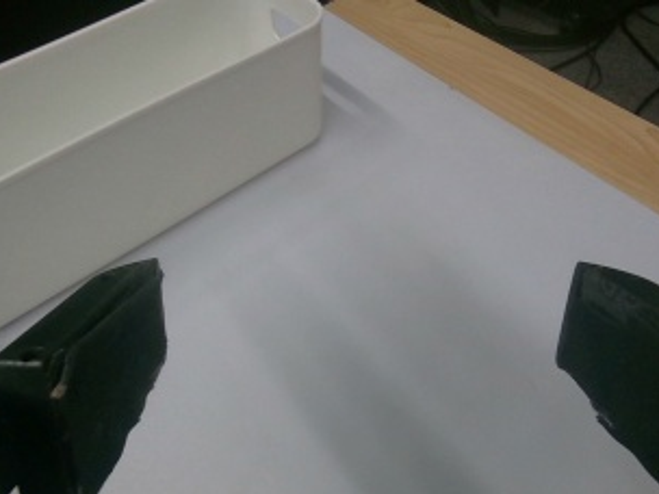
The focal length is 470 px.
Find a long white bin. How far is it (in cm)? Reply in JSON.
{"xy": [29, 170], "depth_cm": 21.9}
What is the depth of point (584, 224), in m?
0.290
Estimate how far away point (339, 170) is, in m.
0.331
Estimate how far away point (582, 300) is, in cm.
8.0
